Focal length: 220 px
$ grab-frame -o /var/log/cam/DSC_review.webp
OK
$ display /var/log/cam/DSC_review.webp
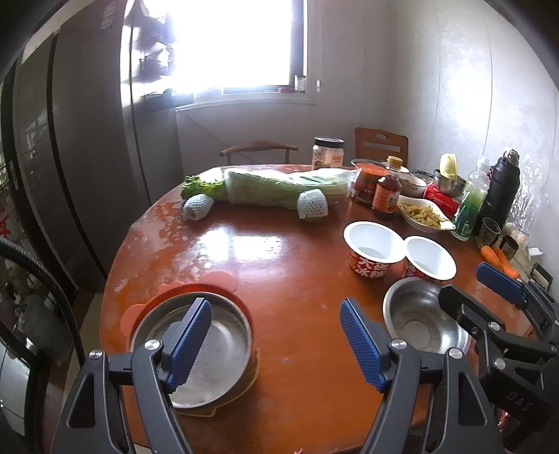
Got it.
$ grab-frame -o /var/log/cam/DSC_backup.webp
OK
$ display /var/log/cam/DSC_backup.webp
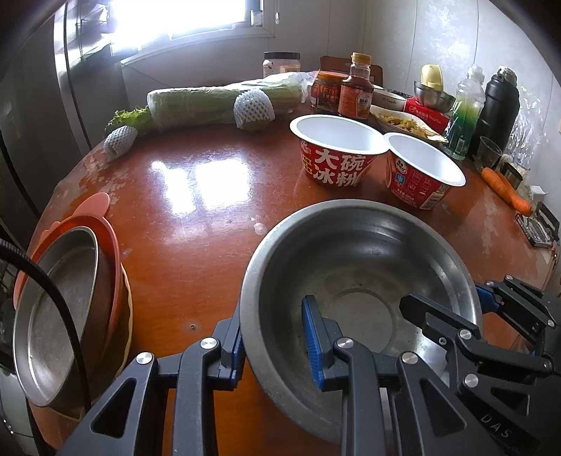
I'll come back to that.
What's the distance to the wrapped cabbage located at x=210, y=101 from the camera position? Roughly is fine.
31 cm.
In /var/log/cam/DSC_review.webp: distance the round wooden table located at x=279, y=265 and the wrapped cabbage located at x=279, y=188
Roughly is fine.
18 cm.
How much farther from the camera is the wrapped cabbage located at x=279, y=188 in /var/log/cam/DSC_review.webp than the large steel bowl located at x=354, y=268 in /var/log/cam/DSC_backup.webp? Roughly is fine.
30 cm.
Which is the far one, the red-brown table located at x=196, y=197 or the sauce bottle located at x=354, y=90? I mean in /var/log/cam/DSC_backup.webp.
The sauce bottle.
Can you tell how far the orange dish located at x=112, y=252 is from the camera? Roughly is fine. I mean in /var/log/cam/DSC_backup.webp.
10 cm.
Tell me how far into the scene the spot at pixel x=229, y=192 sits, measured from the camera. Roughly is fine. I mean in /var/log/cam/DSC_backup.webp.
22 cm.
